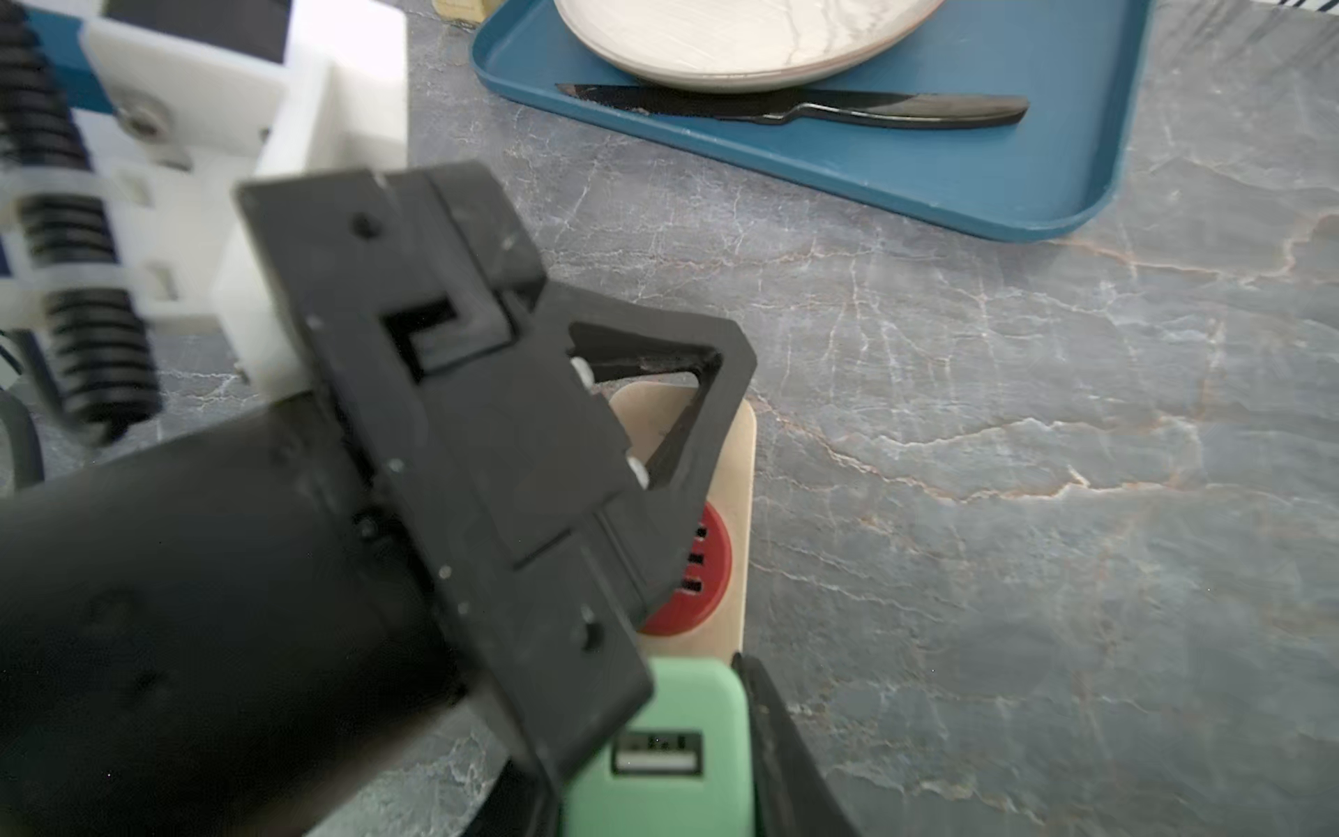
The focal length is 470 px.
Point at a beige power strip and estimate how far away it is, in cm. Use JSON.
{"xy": [718, 632], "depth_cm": 11.7}
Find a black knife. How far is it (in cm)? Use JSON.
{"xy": [844, 106], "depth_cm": 21.3}
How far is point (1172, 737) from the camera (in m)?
0.121
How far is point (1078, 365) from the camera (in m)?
0.162
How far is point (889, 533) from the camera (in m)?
0.147
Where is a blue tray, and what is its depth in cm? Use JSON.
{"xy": [1020, 181], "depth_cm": 19.1}
